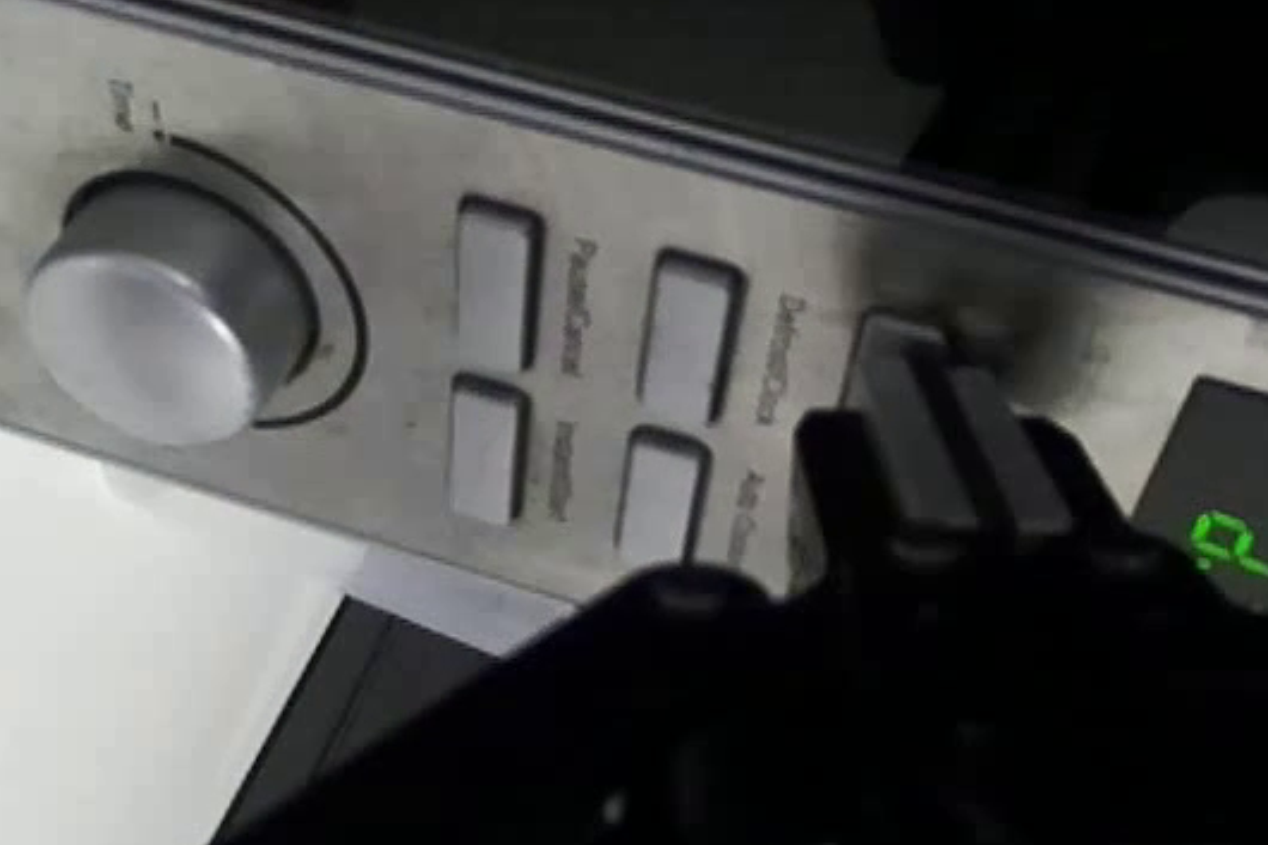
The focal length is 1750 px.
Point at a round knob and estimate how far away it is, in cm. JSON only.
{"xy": [168, 307], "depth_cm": 19.0}
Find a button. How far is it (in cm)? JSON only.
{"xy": [690, 324], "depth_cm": 18.1}
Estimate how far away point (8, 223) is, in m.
0.205
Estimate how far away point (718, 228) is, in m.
0.173
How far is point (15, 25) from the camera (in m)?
0.183
